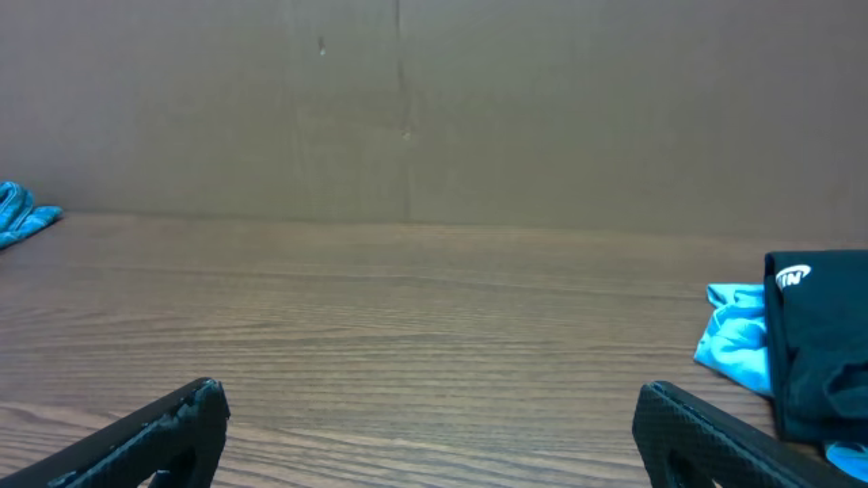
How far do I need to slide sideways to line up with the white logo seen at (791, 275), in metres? right: 0.290 metres
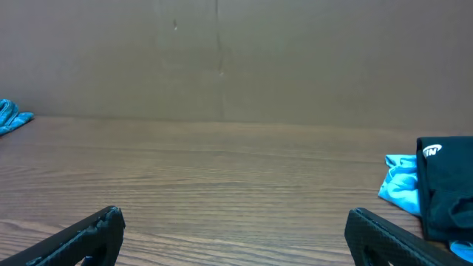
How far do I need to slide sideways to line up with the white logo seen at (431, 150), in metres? right: 0.290 metres
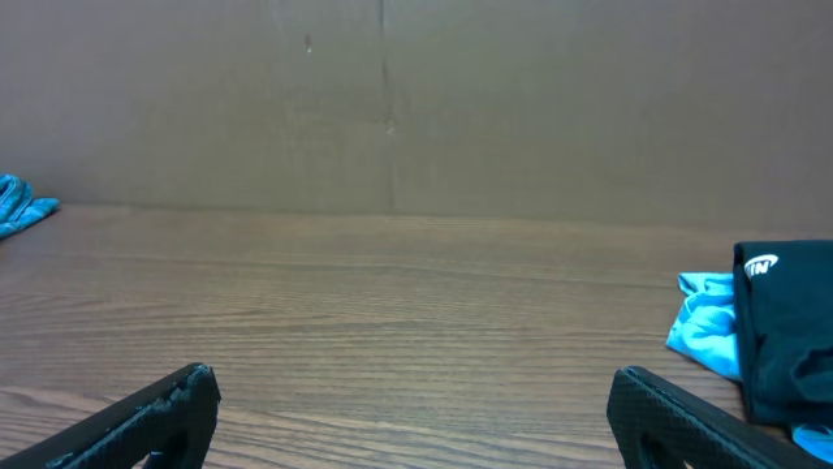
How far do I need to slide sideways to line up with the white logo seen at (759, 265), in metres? right: 0.290 metres
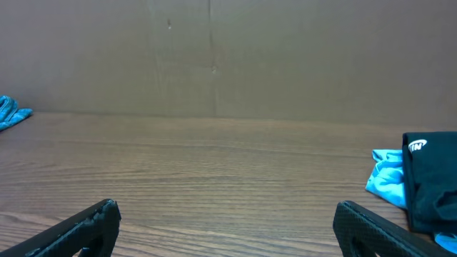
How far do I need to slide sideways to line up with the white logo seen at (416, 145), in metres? right: 0.290 metres
